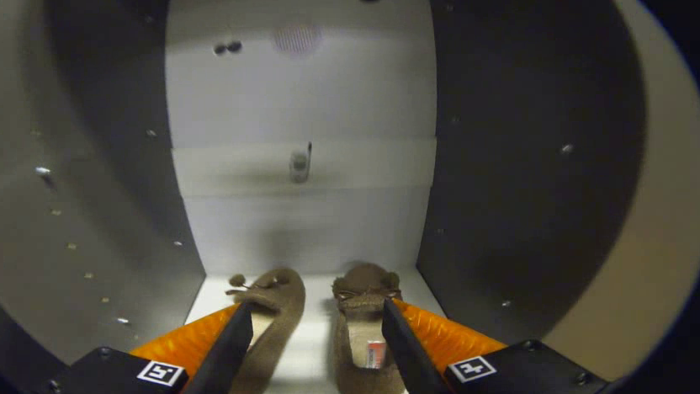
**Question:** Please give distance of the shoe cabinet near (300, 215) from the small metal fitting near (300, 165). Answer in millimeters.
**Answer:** Approximately 77 mm.

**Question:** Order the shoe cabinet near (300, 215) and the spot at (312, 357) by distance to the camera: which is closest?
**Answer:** That would be the spot at (312, 357).

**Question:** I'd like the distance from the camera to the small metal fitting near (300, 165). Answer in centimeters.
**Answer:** Its depth is about 33.0 cm.

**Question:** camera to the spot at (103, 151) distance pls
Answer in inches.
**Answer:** Looks like 6.3 in.

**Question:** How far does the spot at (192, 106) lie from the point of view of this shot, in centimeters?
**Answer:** Somewhere near 27.9 cm.

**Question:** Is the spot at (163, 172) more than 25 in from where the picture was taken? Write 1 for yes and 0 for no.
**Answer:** 0

